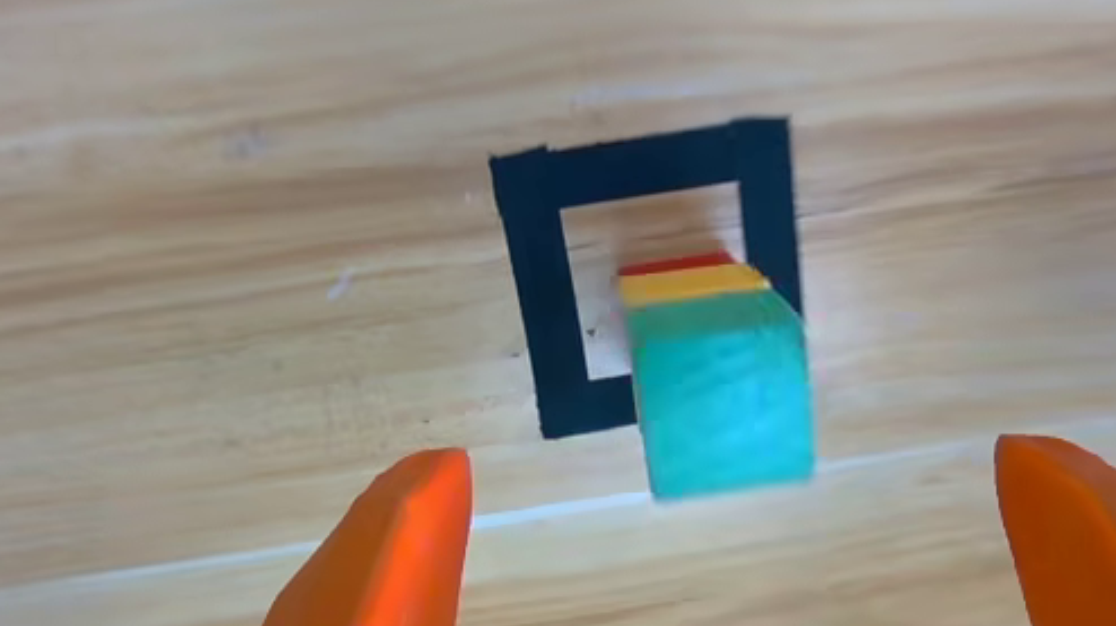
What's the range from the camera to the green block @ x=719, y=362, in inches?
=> 8.1 in
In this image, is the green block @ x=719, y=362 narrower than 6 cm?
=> yes
